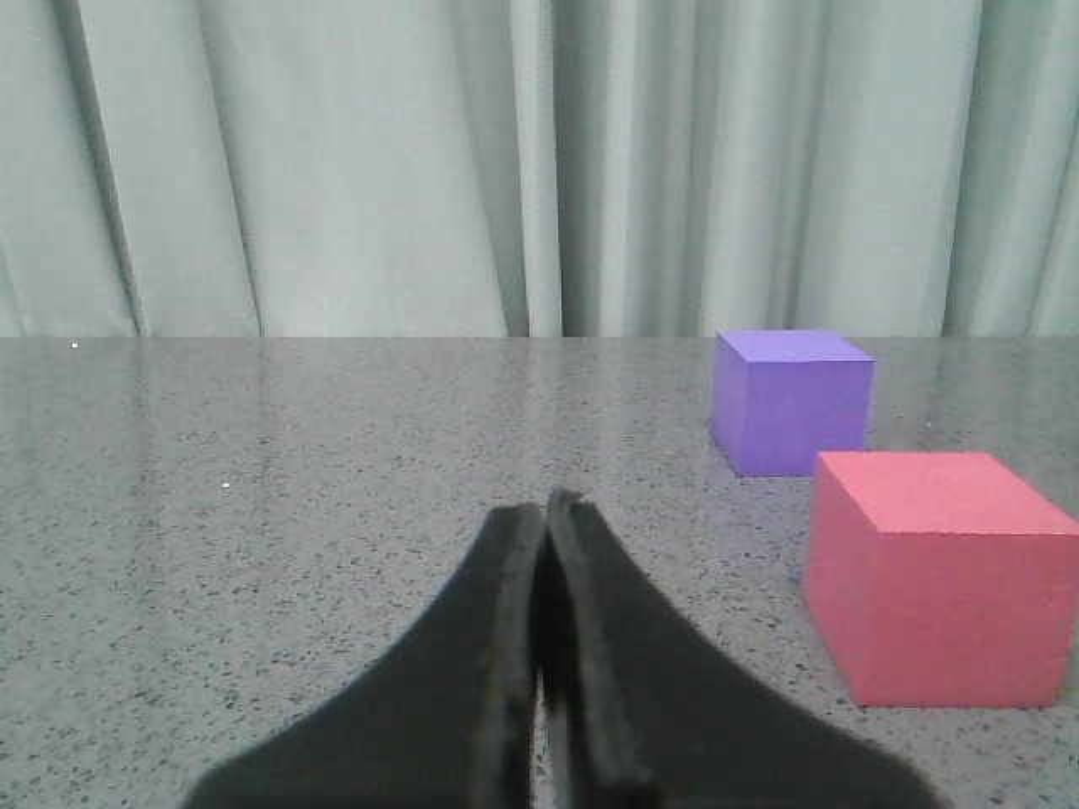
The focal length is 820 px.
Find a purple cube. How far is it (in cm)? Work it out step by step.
Location: (791, 400)
Opposite edges: (713, 403), (869, 403)
Size in pixels = 869 - 713 = 156 px
Physical size ≈ 7.8 cm
Depth = focal length · physical size / size in pixels = 820 · 7.8 / 156 = 41.0 cm
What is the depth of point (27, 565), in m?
0.333
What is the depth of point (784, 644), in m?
0.281
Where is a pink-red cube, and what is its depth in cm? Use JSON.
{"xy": [939, 575], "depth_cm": 24.0}
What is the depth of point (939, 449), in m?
0.446
